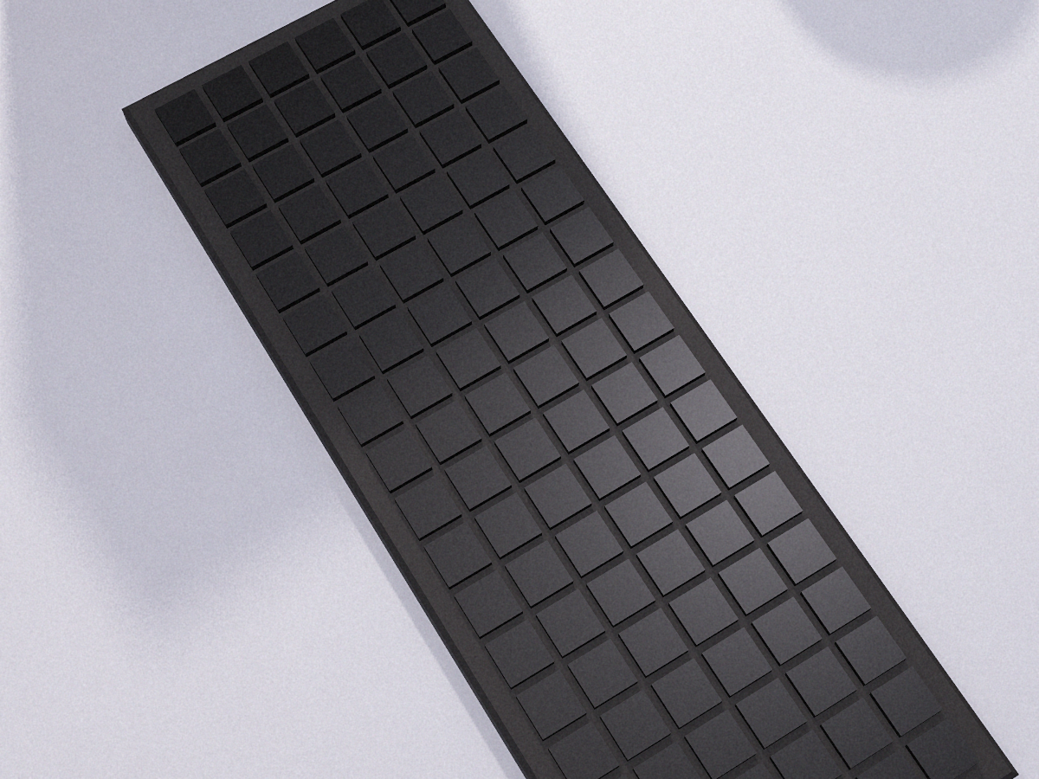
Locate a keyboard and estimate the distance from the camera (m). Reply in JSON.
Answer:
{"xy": [541, 417], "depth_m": 0.594}

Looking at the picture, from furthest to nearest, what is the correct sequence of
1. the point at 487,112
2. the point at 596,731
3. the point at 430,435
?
the point at 487,112 > the point at 430,435 > the point at 596,731

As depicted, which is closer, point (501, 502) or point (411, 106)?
point (501, 502)

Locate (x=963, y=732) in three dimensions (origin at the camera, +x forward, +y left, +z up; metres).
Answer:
(0.555, -0.138, -0.107)

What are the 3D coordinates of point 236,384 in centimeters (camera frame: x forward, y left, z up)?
(61.4, 9.7, 0.2)

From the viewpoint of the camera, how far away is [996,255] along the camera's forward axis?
0.631m

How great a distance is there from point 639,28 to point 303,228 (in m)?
0.152

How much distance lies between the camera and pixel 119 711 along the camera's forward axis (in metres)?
0.573

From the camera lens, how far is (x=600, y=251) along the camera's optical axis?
0.615m

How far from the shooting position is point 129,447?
606mm

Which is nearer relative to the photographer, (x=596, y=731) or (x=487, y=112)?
(x=596, y=731)

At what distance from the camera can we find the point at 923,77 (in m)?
0.658

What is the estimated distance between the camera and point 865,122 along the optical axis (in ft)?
2.136

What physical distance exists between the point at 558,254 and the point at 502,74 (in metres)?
0.076

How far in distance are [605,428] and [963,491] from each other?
12.3 cm

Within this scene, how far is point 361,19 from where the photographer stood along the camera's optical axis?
2.128ft

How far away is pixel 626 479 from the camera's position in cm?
58.3

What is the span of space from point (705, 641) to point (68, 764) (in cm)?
20.6
